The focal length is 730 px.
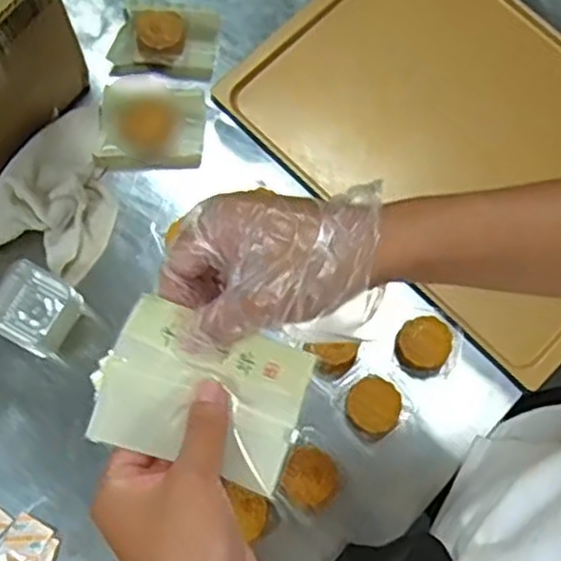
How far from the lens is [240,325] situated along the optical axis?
0.379m

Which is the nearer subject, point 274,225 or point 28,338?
point 274,225

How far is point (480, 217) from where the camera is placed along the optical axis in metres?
0.361

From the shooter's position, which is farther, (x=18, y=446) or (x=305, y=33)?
(x=305, y=33)

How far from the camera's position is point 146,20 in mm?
741

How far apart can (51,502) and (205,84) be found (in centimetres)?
43.7

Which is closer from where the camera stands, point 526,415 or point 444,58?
point 526,415

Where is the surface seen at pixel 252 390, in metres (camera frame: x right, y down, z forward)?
(-0.016, 0.062, 0.407)

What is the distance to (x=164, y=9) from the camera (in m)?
0.743

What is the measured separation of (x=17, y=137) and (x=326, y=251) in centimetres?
42.6

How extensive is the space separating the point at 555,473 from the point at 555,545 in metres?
0.068

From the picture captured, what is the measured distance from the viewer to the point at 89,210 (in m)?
0.702

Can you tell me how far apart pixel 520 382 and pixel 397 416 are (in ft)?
0.445

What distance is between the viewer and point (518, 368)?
68.8 cm

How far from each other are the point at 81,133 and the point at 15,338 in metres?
0.217

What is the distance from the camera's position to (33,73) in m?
0.660

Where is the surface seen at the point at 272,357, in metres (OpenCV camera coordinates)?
(-0.005, 0.045, 0.415)

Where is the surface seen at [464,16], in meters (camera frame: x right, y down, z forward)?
(0.198, -0.284, 0.792)

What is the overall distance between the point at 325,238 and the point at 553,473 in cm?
19.0

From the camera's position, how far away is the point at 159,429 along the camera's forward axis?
0.391 metres

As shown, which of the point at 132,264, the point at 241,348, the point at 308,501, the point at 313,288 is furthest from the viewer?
the point at 132,264

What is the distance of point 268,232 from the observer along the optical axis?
1.208ft

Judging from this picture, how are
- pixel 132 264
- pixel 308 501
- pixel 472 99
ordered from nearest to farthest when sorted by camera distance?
pixel 308 501 → pixel 132 264 → pixel 472 99
